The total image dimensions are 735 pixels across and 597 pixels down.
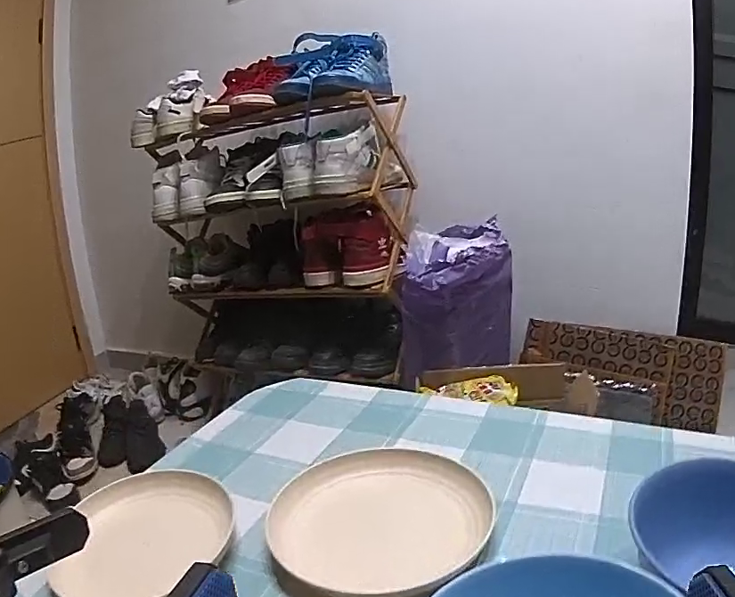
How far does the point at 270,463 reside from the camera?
22.47 inches

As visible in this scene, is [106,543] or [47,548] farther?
[106,543]

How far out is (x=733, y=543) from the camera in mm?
326

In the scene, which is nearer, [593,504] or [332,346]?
[593,504]

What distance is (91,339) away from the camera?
2.166 m

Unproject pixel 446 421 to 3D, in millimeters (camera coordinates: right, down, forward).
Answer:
(92, 143, 620)

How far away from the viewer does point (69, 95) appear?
1937mm

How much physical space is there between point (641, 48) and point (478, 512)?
1086mm

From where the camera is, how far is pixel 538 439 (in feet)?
1.837

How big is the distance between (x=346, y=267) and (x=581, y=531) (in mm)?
880

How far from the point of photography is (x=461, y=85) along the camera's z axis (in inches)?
49.05

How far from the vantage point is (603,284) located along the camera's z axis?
1218mm

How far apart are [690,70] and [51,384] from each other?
2362mm

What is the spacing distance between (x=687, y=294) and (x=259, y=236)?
4.659 feet

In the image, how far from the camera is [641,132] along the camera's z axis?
1083 mm

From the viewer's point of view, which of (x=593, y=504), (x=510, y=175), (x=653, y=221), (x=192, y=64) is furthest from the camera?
(x=192, y=64)

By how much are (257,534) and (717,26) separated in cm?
194.3

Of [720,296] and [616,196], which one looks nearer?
[616,196]

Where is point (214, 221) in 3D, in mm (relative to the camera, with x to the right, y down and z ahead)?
(-466, -246, 1615)

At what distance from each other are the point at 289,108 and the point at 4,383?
1.535 m

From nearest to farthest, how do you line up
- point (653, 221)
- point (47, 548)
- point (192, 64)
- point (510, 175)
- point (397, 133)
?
1. point (47, 548)
2. point (653, 221)
3. point (510, 175)
4. point (397, 133)
5. point (192, 64)

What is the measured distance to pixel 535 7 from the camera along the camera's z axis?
3.640ft

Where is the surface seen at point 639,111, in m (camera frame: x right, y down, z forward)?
(0.576, -0.448, 1.072)
